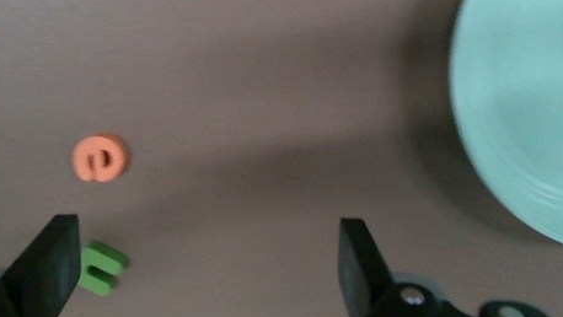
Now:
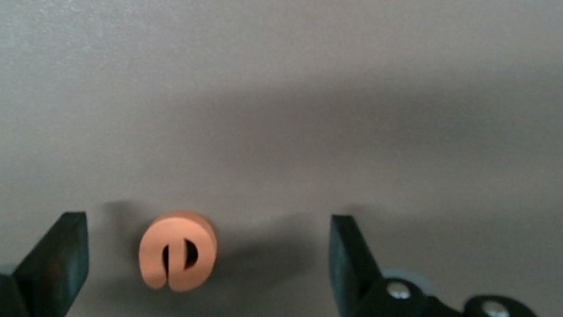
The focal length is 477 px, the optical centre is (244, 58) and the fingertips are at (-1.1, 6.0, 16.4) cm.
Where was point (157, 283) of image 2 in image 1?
[86, 177]
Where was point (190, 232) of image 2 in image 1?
[106, 145]
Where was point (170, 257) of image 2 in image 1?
[94, 161]
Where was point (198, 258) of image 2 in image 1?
[113, 161]
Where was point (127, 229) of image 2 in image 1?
[66, 146]
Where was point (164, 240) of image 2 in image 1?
[88, 150]
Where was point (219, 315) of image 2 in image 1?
[131, 195]
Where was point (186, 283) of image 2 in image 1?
[106, 176]
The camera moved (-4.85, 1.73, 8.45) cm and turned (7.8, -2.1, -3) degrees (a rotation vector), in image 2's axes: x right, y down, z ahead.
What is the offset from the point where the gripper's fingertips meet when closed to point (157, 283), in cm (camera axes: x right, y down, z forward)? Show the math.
In image 1: (86, 177)
Lens distortion: small
Without the rotation = (86, 177) rotated by (-7.8, 2.1, 3) degrees = (91, 238)
Parallax in x = 91 - 157 = -66 px
Pixels from centre = 91 - 244 = -153 px
Depth = (focal length · move right - pixels from centre · move ahead) / parallax = (477 · (-4.85) - (-153) · 8.45) / (-66) = (-2313.45 - (-1292.85)) / (-66) = -1020.6 / (-66) = 15.5 cm
Right of the camera = (x - centre x) · depth / focal length = (157 - 244) · 15.5 / 477 = -2.8 cm
Down from the camera = (y - centre y) · depth / focal length = (283 - 58) · 15.5 / 477 = 7.3 cm
From the fingertips = (right, down, depth) - fingertips = (-2.8, 7.3, 15.5) - (-1.1, 6.0, 16.4) = (-1.7, 1.3, -0.9) cm
Between the fingers? maybe
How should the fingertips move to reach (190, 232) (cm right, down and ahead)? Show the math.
In image 1: (106, 145)
Lens distortion: small
Without the rotation = (106, 145) rotated by (-7.8, 2.1, 3) degrees = (114, 206)
Parallax in x = 114 - 190 = -76 px
Pixels from centre = 114 - 244 = -130 px
Depth = (focal length · move right - pixels from centre · move ahead) / parallax = (477 · (-4.85) - (-130) · 8.45) / (-76) = (-2313.45 - (-1098.5)) / (-76) = -1214.95 / (-76) = 16.0 cm
Right of the camera = (x - centre x) · depth / focal length = (190 - 244) · 16.0 / 477 = -1.8 cm
Down from the camera = (y - centre y) · depth / focal length = (232 - 58) · 16.0 / 477 = 5.8 cm
From the fingertips = (right, down, depth) - fingertips = (-1.8, 5.8, 16.0) - (-1.1, 6.0, 16.4) = (-0.7, -0.2, -0.4) cm
Between the fingers? yes
